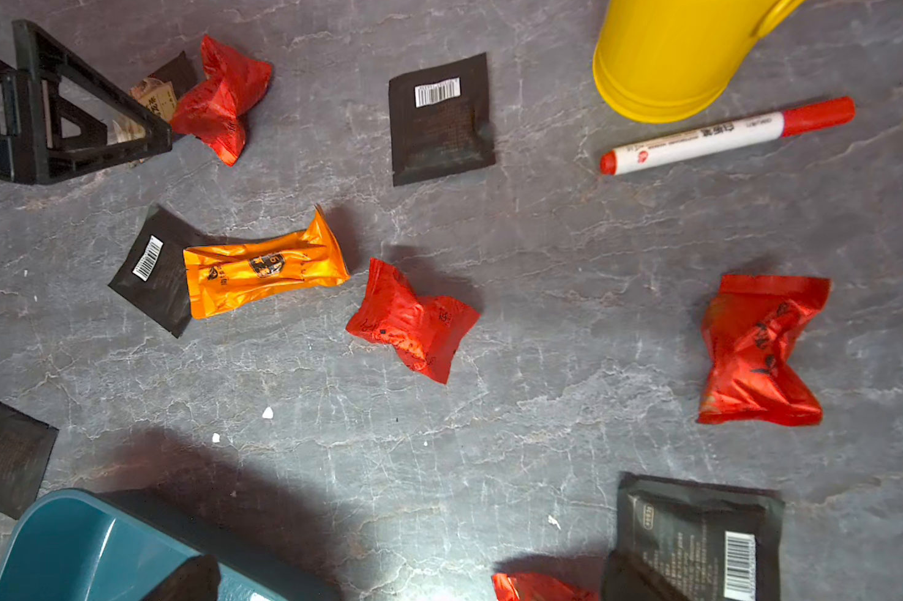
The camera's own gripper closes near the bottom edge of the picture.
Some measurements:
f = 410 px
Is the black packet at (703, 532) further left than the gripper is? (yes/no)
No.

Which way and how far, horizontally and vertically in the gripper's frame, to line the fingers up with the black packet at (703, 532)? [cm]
Move 18.1 cm right and 11.9 cm down.

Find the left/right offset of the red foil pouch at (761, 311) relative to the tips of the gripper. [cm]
20.3 cm right or so.

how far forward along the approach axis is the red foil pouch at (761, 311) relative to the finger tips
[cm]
The red foil pouch at (761, 311): 15.9 cm.

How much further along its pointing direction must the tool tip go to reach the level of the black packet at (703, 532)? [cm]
Roughly 11.6 cm ahead of the tips.

